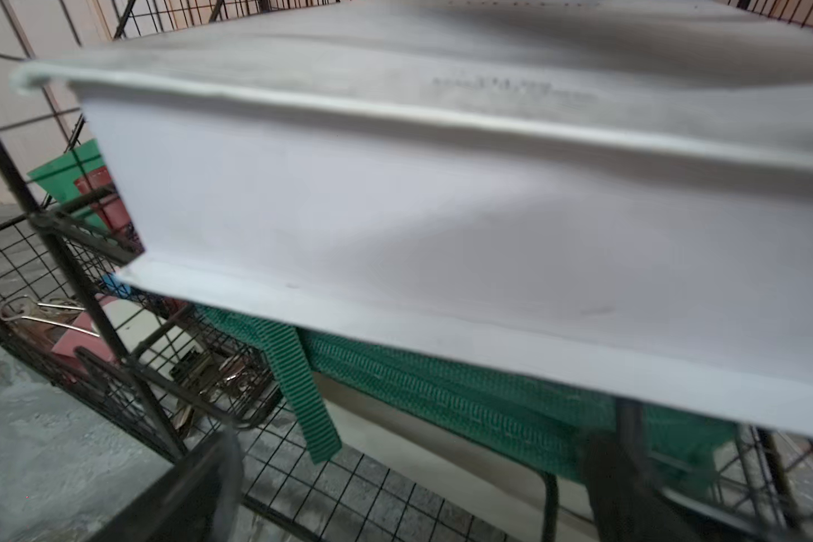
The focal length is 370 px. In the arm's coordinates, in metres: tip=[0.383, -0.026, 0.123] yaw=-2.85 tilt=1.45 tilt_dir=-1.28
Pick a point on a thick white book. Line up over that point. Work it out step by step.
Thick white book: at (481, 226)
Where the gripper would land: (418, 450)
Error right in the image: about 0.012 m
Error up in the image: about 0.007 m
Image right, in the arm's axes = (cos(yaw), sin(yaw)) = (cos(-2.85), sin(-2.85)) = (-0.958, -0.287)
Image up, in the arm's axes = (-sin(yaw), cos(yaw)) = (0.287, -0.958)
Move = error right * image right + error up * image up = 0.012 * (-0.958, -0.287) + 0.007 * (0.287, -0.958) = (-0.009, -0.010) m
New position = tip + move = (0.383, -0.026) + (-0.009, -0.010) = (0.374, -0.036) m
Distance to move = sqrt((-0.009)^2 + (-0.010)^2) = 0.013 m
Already lined up (within 0.02 m)? 0.013 < 0.02, so yes
